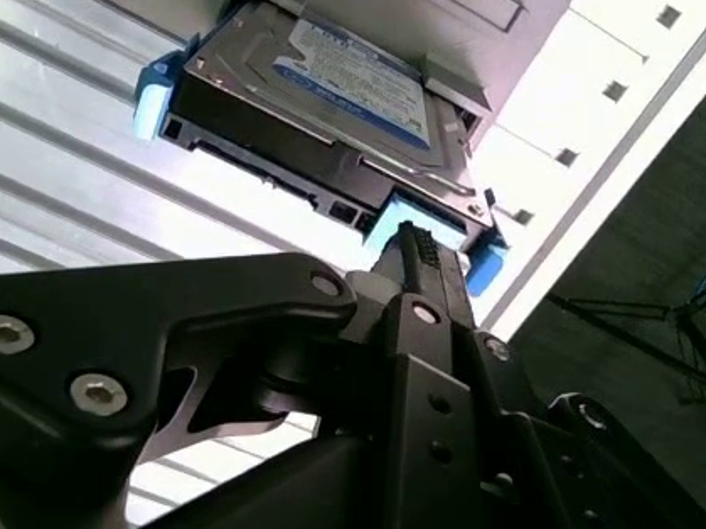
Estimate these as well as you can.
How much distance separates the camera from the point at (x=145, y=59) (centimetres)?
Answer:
About 33.8 centimetres.
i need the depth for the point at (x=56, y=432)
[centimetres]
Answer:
It's about 6.8 centimetres away.
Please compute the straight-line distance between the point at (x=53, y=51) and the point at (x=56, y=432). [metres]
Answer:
Estimated: 0.318 metres.
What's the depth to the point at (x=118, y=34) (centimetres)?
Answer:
Its depth is about 33.3 centimetres.
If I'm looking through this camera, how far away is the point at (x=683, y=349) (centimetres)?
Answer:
It's roughly 129.0 centimetres from the lens.
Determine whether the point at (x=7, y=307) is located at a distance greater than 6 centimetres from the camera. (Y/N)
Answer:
Y
